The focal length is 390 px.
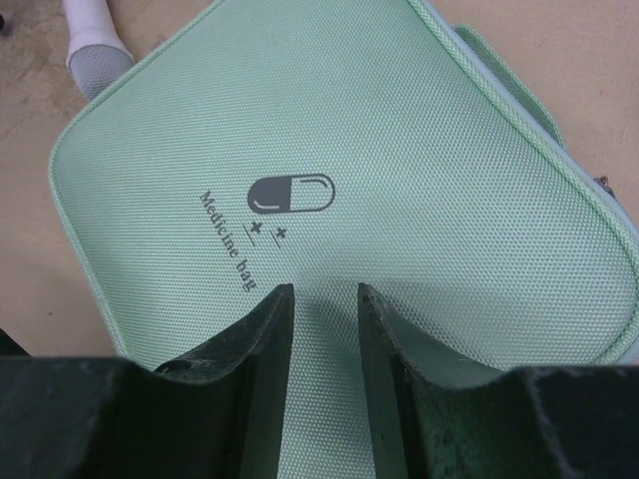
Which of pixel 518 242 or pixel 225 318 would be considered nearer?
pixel 518 242

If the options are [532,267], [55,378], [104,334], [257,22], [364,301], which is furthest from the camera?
[104,334]

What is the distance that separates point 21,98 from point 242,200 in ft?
1.126

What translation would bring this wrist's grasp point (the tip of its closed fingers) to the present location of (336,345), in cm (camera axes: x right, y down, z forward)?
(0.5, 2.1, 0.5)

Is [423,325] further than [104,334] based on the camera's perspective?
No

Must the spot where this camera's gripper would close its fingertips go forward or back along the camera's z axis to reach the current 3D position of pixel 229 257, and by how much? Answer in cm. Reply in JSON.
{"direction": "forward", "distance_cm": 2.5}

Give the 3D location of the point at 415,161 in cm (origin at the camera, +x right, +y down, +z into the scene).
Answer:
(3.6, -3.5, 16.0)

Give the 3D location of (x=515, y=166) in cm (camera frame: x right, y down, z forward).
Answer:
(7.3, -3.1, 15.2)

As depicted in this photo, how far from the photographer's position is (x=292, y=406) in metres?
0.155

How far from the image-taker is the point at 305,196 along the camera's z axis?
6.66 inches

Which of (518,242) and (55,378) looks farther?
(518,242)

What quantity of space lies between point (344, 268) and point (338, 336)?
0.088 ft

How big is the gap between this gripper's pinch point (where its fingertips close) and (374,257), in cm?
2.6

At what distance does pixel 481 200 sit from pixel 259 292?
0.320ft

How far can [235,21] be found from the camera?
0.658 ft

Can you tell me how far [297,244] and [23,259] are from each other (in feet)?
1.021

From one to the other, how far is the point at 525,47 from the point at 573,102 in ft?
0.159

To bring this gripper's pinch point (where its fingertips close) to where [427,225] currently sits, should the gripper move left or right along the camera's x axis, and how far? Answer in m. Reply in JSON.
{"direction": "right", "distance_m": 0.041}

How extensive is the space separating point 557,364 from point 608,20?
0.231 meters

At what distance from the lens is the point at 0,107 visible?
0.378 metres

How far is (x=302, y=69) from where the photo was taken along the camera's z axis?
182 millimetres

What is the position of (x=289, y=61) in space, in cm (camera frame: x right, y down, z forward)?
(-1.8, -8.7, 18.5)

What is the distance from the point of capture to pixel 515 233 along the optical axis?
0.148m

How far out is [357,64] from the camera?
176 mm

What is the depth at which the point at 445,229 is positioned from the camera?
154mm

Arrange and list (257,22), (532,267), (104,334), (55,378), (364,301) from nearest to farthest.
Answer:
(55,378)
(364,301)
(532,267)
(257,22)
(104,334)

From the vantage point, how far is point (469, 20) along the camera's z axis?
0.267m
